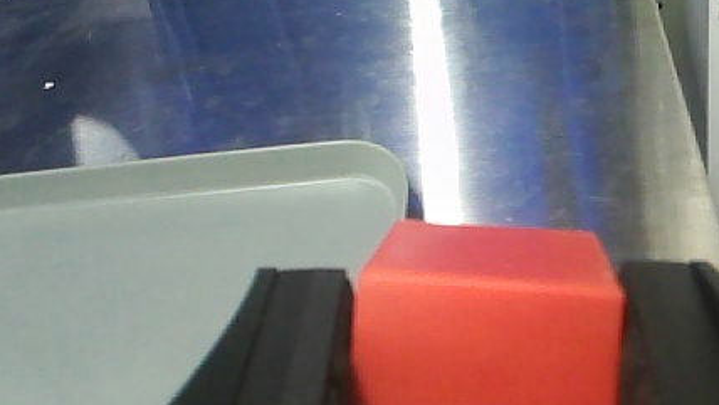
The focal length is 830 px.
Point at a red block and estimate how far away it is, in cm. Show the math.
Pixel: (488, 333)
Opposite edges: (355, 373), (615, 382)
Apparent span = sqrt((615 - 355)**2 + (382 - 373)**2) = 260 px
Physical span ~ 3.2 cm
Distance = focal length * physical span / apparent span = 830 * 3.2 / 260 = 10.2 cm
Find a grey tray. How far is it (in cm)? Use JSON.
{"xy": [96, 283], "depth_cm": 36.2}
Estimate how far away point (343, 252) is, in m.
0.357
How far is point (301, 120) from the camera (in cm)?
42.9
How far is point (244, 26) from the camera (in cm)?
50.1
